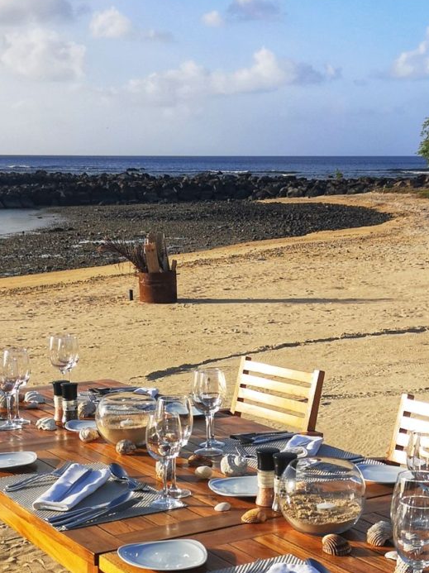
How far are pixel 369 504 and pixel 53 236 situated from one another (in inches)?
973

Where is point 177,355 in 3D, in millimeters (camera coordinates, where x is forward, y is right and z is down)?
(9070, -378, 710)

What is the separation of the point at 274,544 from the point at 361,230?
22324mm

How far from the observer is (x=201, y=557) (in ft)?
6.94

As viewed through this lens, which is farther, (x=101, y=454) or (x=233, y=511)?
(x=101, y=454)

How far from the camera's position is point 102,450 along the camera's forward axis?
10.3ft

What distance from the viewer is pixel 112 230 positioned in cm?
2844

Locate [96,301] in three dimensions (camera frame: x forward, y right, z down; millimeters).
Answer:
(12953, -1700, 227)

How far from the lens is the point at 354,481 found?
2.27 meters

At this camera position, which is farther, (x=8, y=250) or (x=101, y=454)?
(x=8, y=250)

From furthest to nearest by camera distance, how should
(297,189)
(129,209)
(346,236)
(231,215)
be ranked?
(297,189) > (129,209) > (231,215) > (346,236)

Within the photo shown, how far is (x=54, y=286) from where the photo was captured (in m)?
15.2

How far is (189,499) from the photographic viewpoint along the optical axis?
8.60 ft

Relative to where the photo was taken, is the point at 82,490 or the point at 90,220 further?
the point at 90,220

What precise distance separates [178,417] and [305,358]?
6.21 meters

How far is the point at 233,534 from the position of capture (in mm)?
2331

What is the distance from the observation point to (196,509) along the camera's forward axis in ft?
8.33

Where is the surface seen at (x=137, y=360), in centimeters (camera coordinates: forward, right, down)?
(891, -77, 75)

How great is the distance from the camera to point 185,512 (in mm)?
2516

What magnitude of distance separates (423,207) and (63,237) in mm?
13284

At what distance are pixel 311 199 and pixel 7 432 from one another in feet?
119

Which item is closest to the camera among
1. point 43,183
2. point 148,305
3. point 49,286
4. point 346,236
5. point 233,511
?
point 233,511

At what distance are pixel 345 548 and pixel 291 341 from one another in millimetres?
7413
